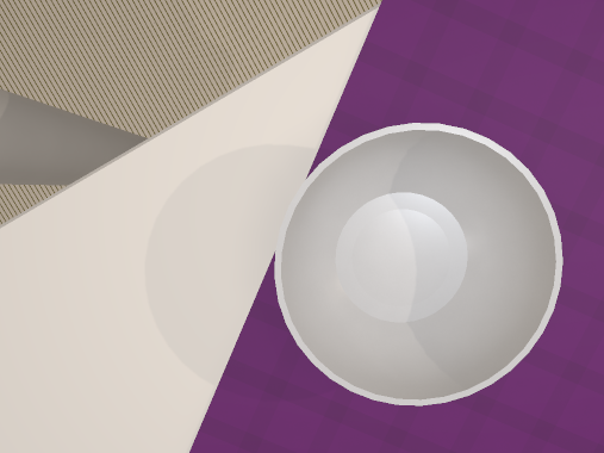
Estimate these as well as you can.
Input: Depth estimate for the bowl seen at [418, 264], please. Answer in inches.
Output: 9.8 inches
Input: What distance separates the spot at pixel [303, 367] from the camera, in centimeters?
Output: 25.6 centimeters
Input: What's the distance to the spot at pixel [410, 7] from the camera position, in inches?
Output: 9.5 inches
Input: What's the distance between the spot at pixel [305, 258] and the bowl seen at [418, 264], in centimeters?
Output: 6.1 centimeters
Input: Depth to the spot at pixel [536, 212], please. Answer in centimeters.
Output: 21.6 centimeters
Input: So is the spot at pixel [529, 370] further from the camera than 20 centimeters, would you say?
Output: yes
